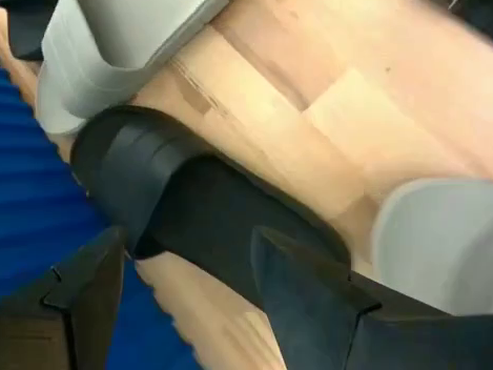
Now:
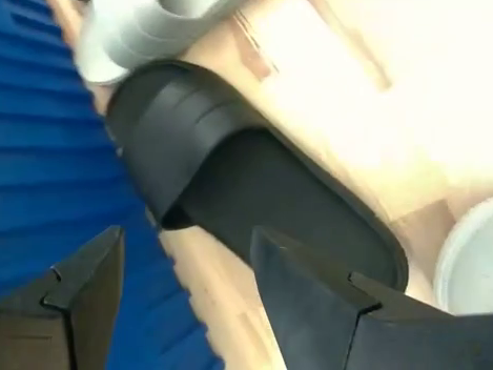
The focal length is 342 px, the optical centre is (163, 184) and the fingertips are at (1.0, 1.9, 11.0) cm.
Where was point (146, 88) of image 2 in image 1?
[104, 133]
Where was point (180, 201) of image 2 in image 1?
[149, 229]
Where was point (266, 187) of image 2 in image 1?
[223, 206]
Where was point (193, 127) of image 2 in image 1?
[150, 161]
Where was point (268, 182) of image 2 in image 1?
[224, 201]
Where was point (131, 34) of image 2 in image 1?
[84, 88]
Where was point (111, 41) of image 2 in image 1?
[67, 96]
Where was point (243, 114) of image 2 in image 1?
[192, 144]
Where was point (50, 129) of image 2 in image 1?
[20, 182]
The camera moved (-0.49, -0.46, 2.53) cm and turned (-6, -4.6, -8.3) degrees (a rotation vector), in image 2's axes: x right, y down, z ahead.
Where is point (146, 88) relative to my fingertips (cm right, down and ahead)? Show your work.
In image 1: (104, 133)
Lens distortion: small
Without the rotation = (104, 133) rotated by (6, 4.6, 8.3) degrees = (142, 90)
Parallax in x = 142 - 146 = -4 px, too small to triangulate
Depth by eye ~ 26.9 cm
Right of the camera = (x - centre x) * depth / focal length = (146 - 163) * 26.9 / 342 = -1.3 cm
Down from the camera = (y - centre y) * depth / focal length = (88 - 184) * 26.9 / 342 = -7.6 cm
From the fingertips = (right, down, depth) - fingertips = (-1.3, -7.6, 26.9) - (1.0, 1.9, 11.0) = (-2.3, -9.5, 15.9) cm
Would the fingertips close on that exact spot? no
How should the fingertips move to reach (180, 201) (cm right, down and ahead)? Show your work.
In image 1: (149, 229)
Lens distortion: small
Without the rotation = (149, 229) rotated by (6, 4.6, 8.3) degrees = (173, 193)
Parallax in y = 193 - 201 = -8 px, too small to triangulate
Depth by eye ~ 26.6 cm
Right of the camera = (x - centre x) * depth / focal length = (180 - 163) * 26.6 / 342 = 1.3 cm
Down from the camera = (y - centre y) * depth / focal length = (201 - 184) * 26.6 / 342 = 1.3 cm
From the fingertips = (right, down, depth) - fingertips = (1.3, 1.3, 26.6) - (1.0, 1.9, 11.0) = (0.3, -0.6, 15.6) cm
Would the fingertips close on that exact spot? no
